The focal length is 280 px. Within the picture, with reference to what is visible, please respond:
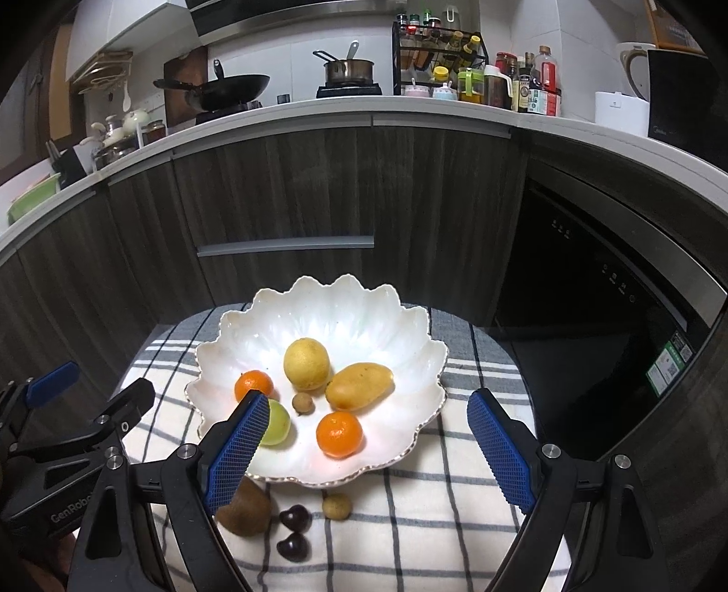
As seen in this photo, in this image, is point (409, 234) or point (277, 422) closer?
point (277, 422)

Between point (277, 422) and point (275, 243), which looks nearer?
point (277, 422)

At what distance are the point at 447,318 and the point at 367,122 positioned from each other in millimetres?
507

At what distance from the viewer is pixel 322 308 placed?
395 mm

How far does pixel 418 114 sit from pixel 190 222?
0.74 m

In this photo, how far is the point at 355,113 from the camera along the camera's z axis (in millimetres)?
590

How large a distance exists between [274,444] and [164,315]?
3.516 ft

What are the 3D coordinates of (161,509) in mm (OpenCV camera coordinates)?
(-224, 225, 180)

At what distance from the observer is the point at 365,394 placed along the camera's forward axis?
0.924 ft

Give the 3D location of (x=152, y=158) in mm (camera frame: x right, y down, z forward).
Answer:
(-654, -440, 619)

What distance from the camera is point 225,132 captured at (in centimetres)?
60.7

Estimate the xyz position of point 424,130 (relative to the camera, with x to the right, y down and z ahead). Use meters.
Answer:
(0.148, -0.410, 0.604)

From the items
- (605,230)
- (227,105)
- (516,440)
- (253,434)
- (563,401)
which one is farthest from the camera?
(227,105)

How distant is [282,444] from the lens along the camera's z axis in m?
0.26

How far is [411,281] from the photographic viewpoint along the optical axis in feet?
2.86

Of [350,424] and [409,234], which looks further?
[409,234]

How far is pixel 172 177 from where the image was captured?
2.192 feet

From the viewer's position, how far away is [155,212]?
73.1 centimetres

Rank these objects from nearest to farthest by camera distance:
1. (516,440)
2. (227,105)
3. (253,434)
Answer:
(516,440) → (253,434) → (227,105)

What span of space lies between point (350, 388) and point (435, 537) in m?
0.18

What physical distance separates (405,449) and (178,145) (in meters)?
0.90

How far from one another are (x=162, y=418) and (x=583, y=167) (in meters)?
0.79

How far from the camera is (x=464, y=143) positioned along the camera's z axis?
2.017 ft
